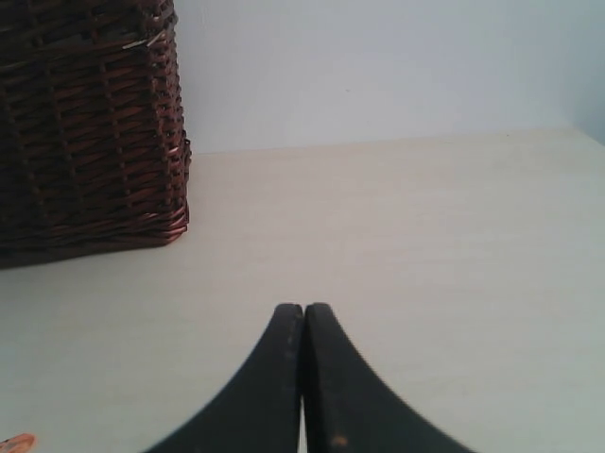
Measured in 3D, the distance from the point at [492, 45] to the point at [354, 105] is one hundred ninety-two millimetres.
With the point at [44, 430] set to zero depth, the point at [77, 78] sits at eighty millimetres.
The point at [492, 45] sits six hundred eleven millimetres from the camera.
Between the point at [531, 390] and the point at [354, 105], the one more in the foreground is the point at [531, 390].
